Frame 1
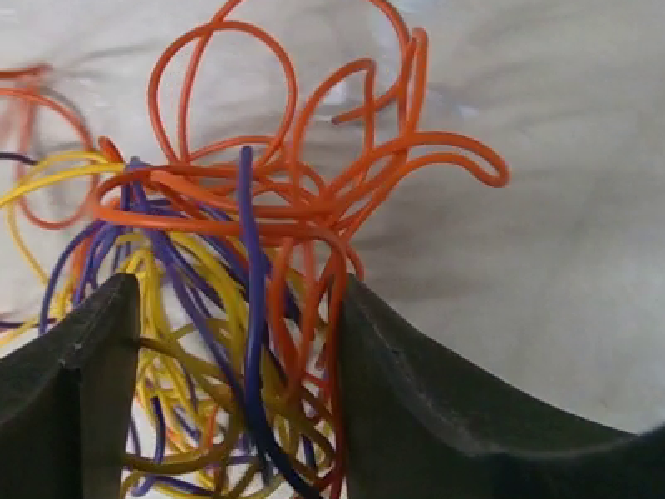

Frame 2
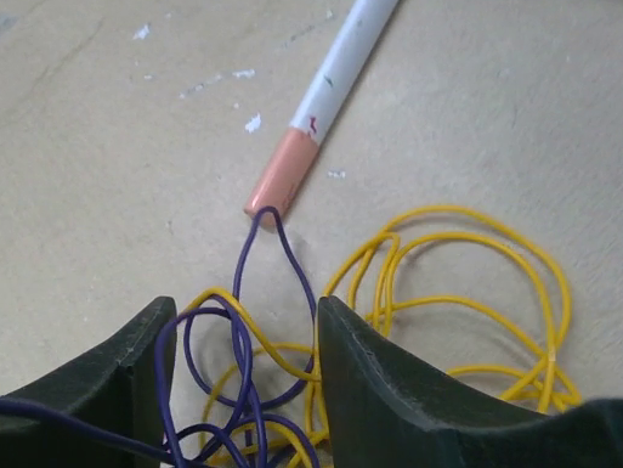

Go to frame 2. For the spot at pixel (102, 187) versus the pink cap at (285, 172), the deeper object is the spot at pixel (102, 187).
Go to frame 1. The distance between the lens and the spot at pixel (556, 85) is 15.9 cm.
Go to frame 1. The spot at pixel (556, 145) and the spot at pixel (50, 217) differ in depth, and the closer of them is the spot at pixel (556, 145).
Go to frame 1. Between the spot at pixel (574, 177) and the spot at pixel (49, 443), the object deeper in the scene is the spot at pixel (574, 177).
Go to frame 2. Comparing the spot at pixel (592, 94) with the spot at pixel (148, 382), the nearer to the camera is the spot at pixel (148, 382).
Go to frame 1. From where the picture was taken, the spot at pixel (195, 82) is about 17.9 cm away.
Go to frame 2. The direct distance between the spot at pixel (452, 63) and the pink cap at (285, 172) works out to 6.3 cm.
